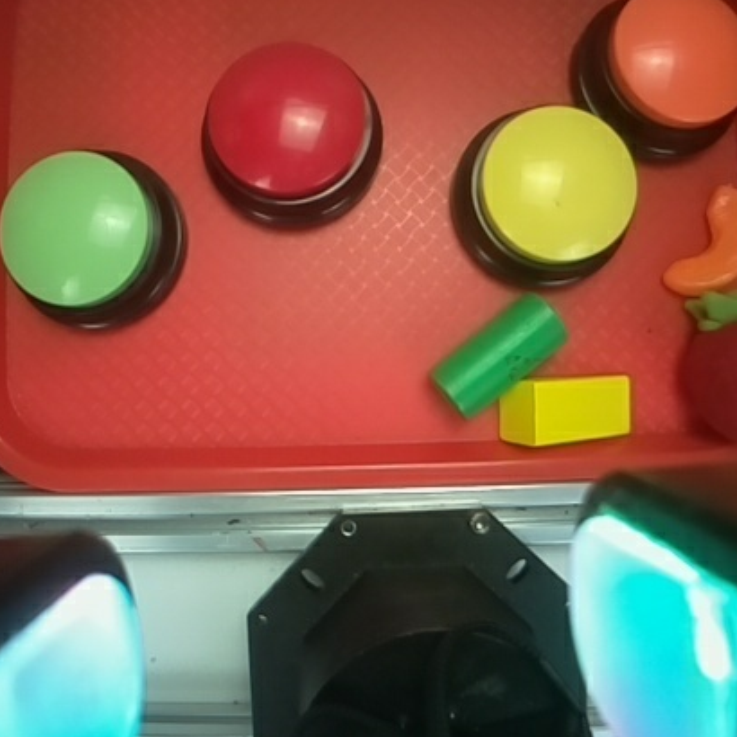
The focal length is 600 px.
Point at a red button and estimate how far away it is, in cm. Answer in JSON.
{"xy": [290, 103], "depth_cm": 25.2}
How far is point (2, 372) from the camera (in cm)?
28.2
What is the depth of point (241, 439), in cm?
28.3
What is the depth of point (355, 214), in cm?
28.7
